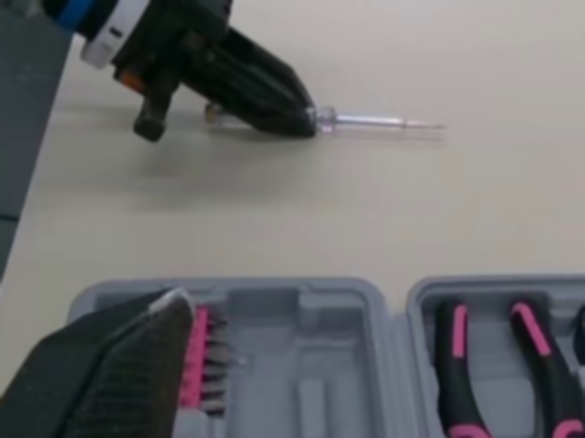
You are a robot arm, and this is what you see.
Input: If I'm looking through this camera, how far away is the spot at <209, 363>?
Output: 0.257 m
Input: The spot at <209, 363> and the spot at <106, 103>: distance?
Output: 0.181 m
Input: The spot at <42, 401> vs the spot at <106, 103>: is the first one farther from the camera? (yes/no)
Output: No
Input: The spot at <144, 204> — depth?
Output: 0.331 m
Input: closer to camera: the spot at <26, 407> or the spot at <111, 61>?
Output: The spot at <26, 407>
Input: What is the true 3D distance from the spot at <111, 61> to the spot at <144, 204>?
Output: 0.067 m
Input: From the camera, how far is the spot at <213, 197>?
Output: 0.334 m
